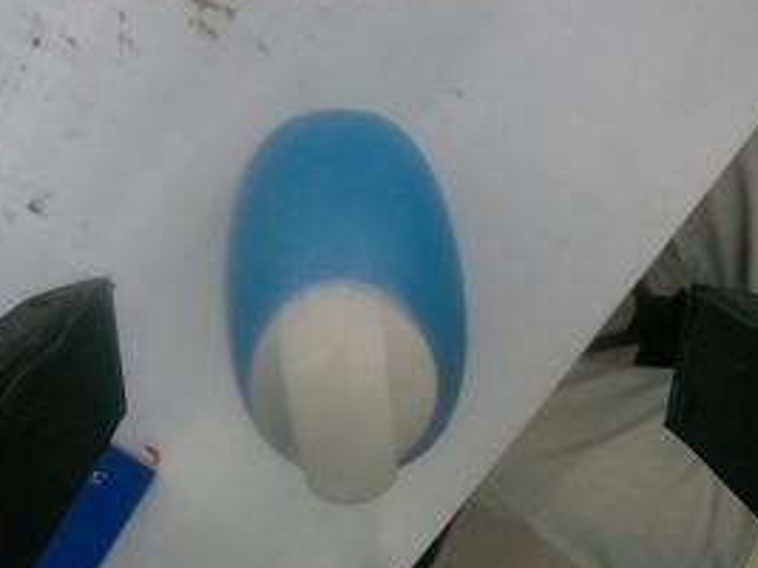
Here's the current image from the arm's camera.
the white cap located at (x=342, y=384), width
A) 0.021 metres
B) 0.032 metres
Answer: B
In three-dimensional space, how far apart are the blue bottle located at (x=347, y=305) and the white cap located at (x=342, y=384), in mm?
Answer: 14 millimetres
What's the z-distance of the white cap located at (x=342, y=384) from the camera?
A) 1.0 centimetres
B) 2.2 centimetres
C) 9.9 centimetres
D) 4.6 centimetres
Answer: C
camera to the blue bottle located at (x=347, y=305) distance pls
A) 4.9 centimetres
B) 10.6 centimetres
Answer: B
